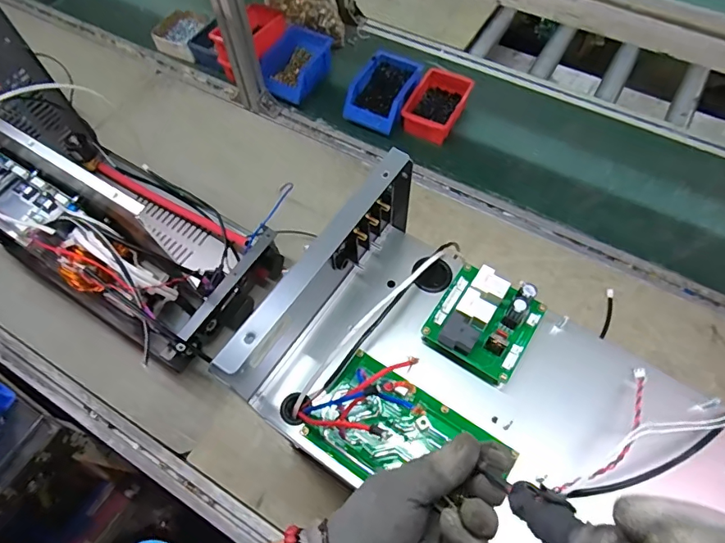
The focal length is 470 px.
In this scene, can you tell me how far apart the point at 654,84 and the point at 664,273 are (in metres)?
1.201

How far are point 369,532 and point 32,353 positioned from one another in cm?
68.1

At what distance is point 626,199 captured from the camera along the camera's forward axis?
84.2 cm

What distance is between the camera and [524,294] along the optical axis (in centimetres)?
44.2

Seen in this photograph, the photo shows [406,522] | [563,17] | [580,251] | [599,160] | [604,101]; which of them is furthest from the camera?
[604,101]

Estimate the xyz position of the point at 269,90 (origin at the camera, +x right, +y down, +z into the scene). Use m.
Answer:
(-0.190, -0.369, 0.957)

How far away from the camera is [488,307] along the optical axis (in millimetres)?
443

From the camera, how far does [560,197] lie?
0.853 m

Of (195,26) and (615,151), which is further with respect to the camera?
(195,26)

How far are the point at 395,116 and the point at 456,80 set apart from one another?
0.145 m

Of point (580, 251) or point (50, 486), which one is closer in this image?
point (580, 251)

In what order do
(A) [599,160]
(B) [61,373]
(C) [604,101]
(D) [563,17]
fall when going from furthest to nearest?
(C) [604,101], (A) [599,160], (B) [61,373], (D) [563,17]

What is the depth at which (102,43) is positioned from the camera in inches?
42.66

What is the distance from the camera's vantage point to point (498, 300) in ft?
1.494

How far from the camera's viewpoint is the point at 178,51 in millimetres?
1042

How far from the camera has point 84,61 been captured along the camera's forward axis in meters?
1.054

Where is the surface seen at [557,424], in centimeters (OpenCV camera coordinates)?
(18.9, 14.9, 45.6)

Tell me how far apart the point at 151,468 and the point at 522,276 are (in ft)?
2.093

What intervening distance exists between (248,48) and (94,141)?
1.102 feet

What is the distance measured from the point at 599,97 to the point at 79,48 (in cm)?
116.7

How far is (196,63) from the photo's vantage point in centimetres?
104.7

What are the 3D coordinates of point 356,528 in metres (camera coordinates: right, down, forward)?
(-0.004, 0.165, 0.299)

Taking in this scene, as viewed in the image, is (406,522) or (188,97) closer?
(406,522)
